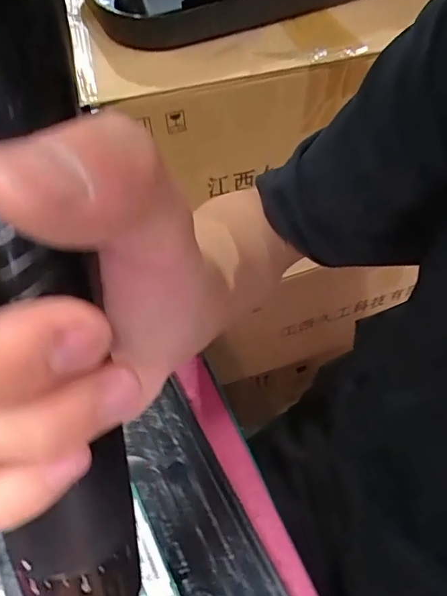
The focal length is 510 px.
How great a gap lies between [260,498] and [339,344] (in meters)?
0.652

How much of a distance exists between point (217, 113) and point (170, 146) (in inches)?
2.42

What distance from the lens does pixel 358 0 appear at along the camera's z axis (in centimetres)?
57.3

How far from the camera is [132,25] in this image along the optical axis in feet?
1.618

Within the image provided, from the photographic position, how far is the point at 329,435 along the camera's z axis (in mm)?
449

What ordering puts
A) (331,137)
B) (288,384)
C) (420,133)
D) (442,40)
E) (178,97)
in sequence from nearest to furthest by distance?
1. (442,40)
2. (420,133)
3. (331,137)
4. (178,97)
5. (288,384)

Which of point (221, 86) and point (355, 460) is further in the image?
point (221, 86)

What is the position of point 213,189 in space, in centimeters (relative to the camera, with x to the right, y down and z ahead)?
(-1.2, -13.1, 61.3)

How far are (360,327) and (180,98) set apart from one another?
0.280 m

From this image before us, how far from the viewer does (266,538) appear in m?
0.271

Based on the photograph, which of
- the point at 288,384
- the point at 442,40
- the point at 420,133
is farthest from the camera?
the point at 288,384

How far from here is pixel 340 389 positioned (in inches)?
18.72

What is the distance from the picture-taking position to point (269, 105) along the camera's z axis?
537 millimetres

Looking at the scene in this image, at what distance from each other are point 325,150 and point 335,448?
0.811 feet

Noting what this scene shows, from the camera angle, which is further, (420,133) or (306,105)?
(306,105)

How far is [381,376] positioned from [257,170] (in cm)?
31.3

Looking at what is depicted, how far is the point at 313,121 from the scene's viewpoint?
1.848ft

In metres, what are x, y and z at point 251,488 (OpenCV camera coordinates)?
(0.015, 0.103, 0.283)

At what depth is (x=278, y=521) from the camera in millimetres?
276

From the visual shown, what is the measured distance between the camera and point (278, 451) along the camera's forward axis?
488 mm

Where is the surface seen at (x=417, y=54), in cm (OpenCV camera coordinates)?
(10.1, -12.7, 26.0)

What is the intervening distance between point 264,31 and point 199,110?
0.124m
